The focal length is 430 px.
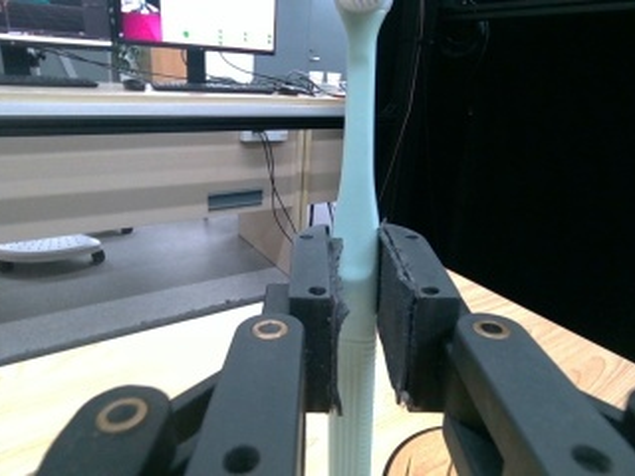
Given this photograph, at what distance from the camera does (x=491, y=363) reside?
6.4 cm

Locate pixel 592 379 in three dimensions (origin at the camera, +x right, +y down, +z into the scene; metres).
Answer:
(0.245, 0.127, 0.385)

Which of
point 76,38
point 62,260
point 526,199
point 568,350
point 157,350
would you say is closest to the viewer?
point 157,350

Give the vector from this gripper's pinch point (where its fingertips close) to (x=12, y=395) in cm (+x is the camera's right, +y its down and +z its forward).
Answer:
(-23.8, 11.2, 20.6)

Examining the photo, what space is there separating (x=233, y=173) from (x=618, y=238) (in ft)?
3.756

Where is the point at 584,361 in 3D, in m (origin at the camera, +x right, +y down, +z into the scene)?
(0.253, 0.118, 0.409)

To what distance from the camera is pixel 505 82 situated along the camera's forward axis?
1252 millimetres

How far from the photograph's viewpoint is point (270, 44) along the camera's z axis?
1.758 metres

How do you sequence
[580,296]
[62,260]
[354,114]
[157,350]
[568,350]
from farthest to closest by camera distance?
[62,260], [580,296], [568,350], [157,350], [354,114]

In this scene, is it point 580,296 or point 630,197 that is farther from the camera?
point 580,296

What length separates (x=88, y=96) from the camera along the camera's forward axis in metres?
1.078

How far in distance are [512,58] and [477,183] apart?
376 millimetres

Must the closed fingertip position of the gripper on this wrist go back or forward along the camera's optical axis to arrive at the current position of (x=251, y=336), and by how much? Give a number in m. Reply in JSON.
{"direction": "back", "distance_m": 0.045}

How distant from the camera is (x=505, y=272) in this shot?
1.335 meters

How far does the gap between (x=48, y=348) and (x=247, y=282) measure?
2.362 ft

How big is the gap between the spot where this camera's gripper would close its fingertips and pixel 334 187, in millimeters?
1646

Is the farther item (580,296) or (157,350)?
(580,296)

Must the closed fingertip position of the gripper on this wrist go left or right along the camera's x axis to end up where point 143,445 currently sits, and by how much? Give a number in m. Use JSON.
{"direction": "left", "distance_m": 0.029}

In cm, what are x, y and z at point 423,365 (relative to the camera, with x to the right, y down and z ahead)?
(2.0, 2.4, 8.1)

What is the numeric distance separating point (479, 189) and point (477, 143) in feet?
0.474

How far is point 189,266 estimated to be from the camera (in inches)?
72.82

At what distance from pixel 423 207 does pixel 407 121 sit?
0.323 metres

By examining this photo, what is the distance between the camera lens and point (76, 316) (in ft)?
4.714

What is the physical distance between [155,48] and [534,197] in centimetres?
145.4

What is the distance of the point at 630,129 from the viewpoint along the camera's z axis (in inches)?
38.48

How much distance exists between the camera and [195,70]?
5.528 feet

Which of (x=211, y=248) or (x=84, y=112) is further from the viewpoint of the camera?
(x=211, y=248)
